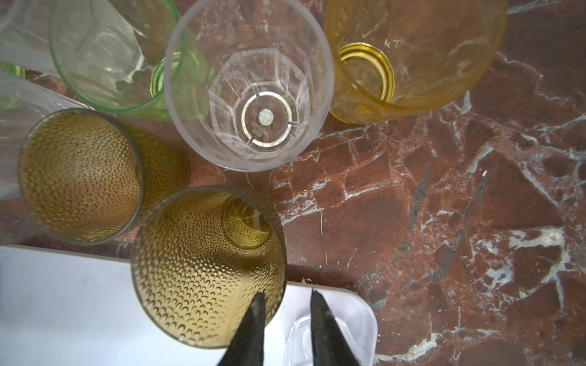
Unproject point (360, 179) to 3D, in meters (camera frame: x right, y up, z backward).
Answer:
(0.071, 0.004, -0.194)

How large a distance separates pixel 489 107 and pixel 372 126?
0.11 metres

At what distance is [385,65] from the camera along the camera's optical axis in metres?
0.18

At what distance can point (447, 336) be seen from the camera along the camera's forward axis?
203 mm

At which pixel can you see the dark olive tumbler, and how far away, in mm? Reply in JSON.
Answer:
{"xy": [207, 269], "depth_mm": 144}

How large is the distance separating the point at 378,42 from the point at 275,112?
0.11 meters

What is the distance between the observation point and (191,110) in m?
0.12

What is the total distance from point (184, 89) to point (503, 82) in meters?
0.26

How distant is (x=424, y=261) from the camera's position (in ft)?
0.65

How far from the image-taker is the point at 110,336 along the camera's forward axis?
0.679 ft

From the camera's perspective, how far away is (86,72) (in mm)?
124

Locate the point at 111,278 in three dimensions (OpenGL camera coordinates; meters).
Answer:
(-0.170, -0.086, -0.202)

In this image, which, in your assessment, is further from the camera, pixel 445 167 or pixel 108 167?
pixel 445 167

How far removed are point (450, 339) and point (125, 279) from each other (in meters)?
0.32

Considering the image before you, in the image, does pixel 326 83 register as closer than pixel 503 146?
Yes

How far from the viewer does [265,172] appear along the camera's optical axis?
0.640 feet

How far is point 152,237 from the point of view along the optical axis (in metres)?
0.11

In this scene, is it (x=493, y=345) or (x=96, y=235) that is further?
(x=493, y=345)
